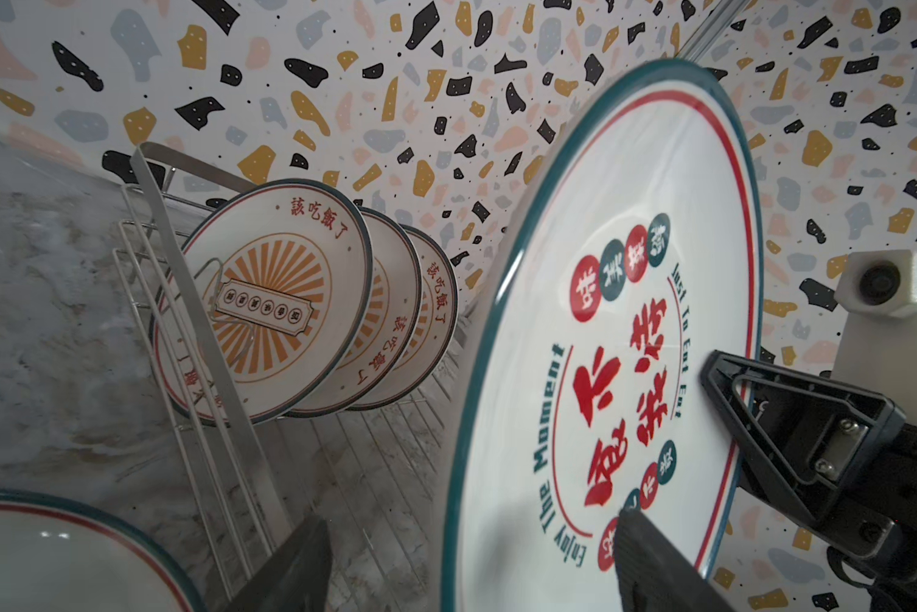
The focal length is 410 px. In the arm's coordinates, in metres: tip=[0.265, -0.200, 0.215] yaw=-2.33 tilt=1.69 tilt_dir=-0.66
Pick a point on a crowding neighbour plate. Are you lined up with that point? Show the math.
Crowding neighbour plate: at (626, 284)
Going straight down, the gripper lands at: (467, 543)
Error right in the image ≈ 0.015 m
Error up in the image ≈ 0.060 m
Image right, in the arm's axes = (cos(yaw), sin(yaw)) = (cos(-2.33), sin(-2.33)) = (-0.688, -0.725)
Image up, in the arm's axes = (-sin(yaw), cos(yaw)) = (0.725, -0.688)
Move = error right * image right + error up * image up = 0.015 * (-0.688, -0.725) + 0.060 * (0.725, -0.688) = (0.033, -0.052) m
Goal = tip + move = (0.265, -0.200) + (0.033, -0.052) = (0.298, -0.252) m
Length of the move = sqrt(0.033^2 + (-0.052)^2) = 0.062 m
Lined up (within 0.02 m)? 0.062 >= 0.02, so no
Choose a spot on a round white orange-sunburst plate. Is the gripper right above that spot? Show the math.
Round white orange-sunburst plate: at (281, 251)
Going straight down, the gripper lands at: (467, 543)
Error right in the image ≈ -0.123 m
Error up in the image ≈ 0.246 m
Image right, in the arm's axes = (cos(yaw), sin(yaw)) = (cos(-2.33), sin(-2.33)) = (-0.688, -0.725)
Image up, in the arm's axes = (-sin(yaw), cos(yaw)) = (0.725, -0.688)
Move = error right * image right + error up * image up = -0.123 * (-0.688, -0.725) + 0.246 * (0.725, -0.688) = (0.263, -0.080) m
Goal = tip + move = (0.265, -0.200) + (0.263, -0.080) = (0.528, -0.280) m
Length of the move = sqrt(0.263^2 + (-0.080)^2) = 0.275 m
Lined up (within 0.02 m)? 0.275 >= 0.02, so no
